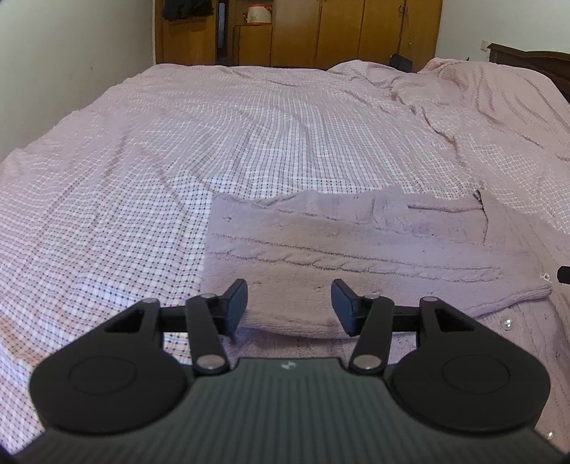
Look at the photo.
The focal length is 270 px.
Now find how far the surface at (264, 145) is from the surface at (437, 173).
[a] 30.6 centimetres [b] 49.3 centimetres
a
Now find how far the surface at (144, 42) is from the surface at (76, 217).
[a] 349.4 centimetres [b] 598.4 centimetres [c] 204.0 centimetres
a
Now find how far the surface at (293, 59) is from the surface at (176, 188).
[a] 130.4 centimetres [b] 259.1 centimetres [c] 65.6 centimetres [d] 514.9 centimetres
b
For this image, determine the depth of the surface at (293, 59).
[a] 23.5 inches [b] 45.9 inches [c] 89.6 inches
c
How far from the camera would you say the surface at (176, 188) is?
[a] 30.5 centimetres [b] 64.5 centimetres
a
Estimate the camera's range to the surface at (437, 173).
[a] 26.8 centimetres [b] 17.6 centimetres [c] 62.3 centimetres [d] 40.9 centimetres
d
